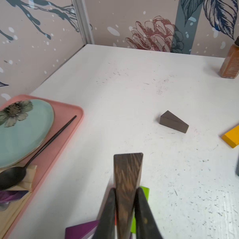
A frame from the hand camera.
Question: Does the spot at pixel 237,96 appear closer to the camera than the grainy dark wedge at 127,172 in this picture?
A) Yes B) No
Answer: B) No

Question: whether the spot at pixel 109,208 is farther from the viewer than the spot at pixel 153,206
A) Yes B) No
Answer: B) No

Question: Need to know the nearer one: the spot at pixel 105,179 or the spot at pixel 71,230.
A) the spot at pixel 71,230 B) the spot at pixel 105,179
Answer: A) the spot at pixel 71,230

Question: Give me the depth of the spot at pixel 43,228.
A) 12 centimeters B) 24 centimeters C) 6 centimeters D) 48 centimeters
Answer: B) 24 centimeters

Question: How far is the grainy dark wedge at 127,172 located from the spot at pixel 153,206?
A) 18 centimeters B) 39 centimeters C) 8 centimeters D) 83 centimeters
Answer: A) 18 centimeters

Question: Report the depth value at the spot at pixel 6,190.
A) 26 centimeters B) 53 centimeters
Answer: A) 26 centimeters

Question: Give me the direct distance from the spot at pixel 71,230 to the spot at pixel 43,228.
A) 7 centimeters B) 10 centimeters
Answer: A) 7 centimeters

